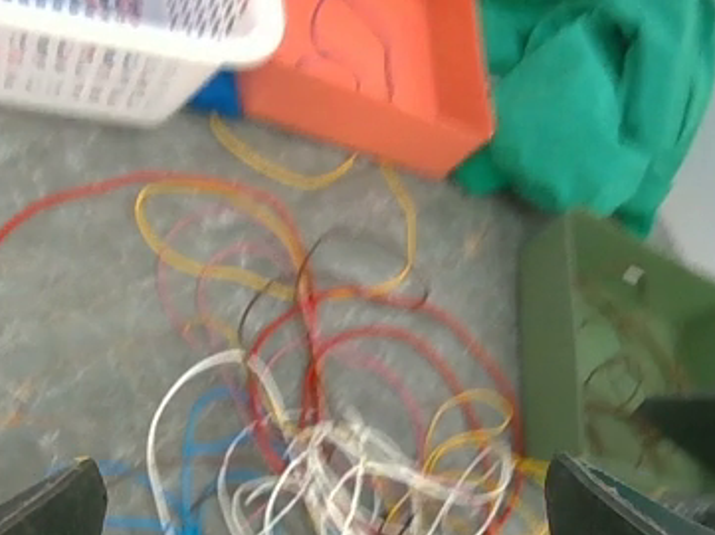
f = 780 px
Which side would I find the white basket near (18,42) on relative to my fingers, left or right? Easy: left.
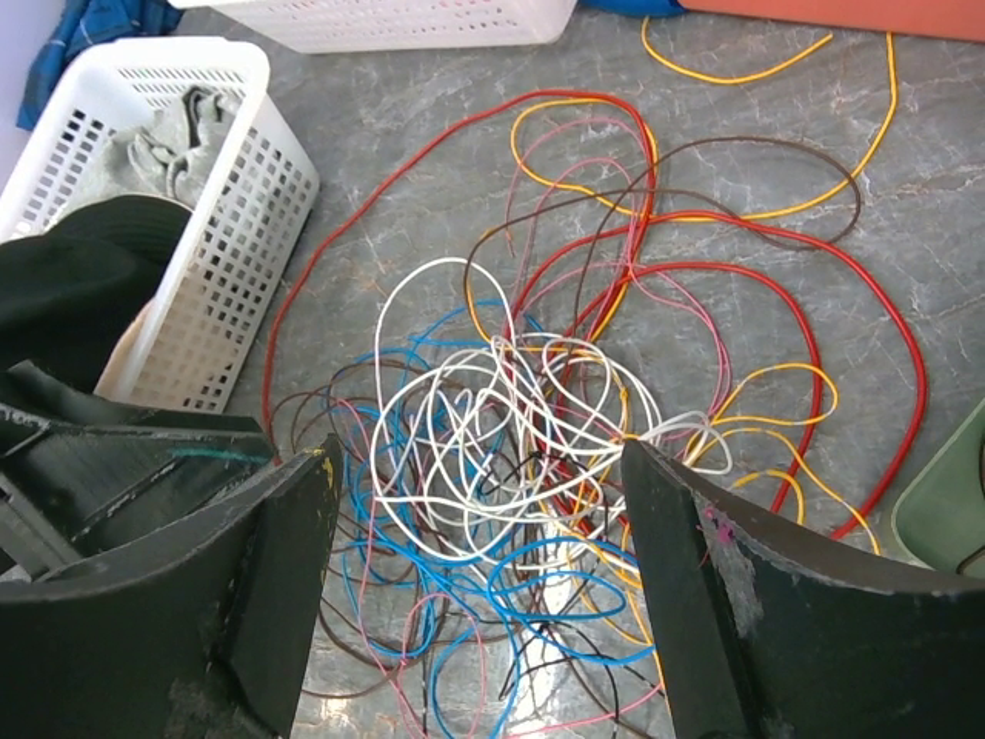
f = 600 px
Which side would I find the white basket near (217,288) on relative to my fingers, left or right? Easy: left.
